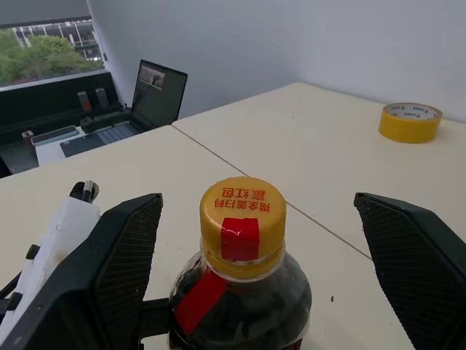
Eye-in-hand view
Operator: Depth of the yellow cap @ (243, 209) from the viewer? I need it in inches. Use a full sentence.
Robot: The depth of the yellow cap @ (243, 209) is 3 in.
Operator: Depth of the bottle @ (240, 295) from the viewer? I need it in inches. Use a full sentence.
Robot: The depth of the bottle @ (240, 295) is 4 in.
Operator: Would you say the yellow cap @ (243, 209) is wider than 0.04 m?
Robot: no
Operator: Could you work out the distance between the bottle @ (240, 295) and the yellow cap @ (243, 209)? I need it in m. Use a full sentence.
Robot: The actual distance between the bottle @ (240, 295) and the yellow cap @ (243, 209) is close to 0.03 m.
